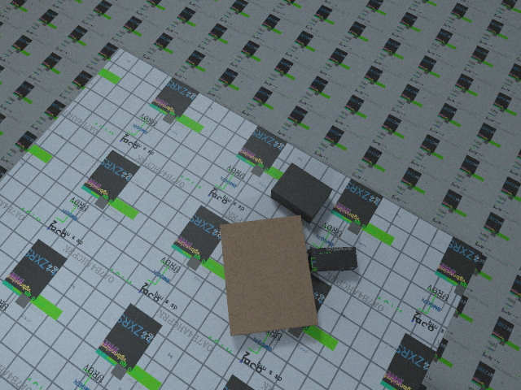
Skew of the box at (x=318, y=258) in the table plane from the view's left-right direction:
2°
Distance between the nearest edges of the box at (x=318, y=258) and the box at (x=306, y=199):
6 cm
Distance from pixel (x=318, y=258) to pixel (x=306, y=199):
13 cm
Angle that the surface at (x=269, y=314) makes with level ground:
0°
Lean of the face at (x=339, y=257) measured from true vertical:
90°
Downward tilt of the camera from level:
71°
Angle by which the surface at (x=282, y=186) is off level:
0°
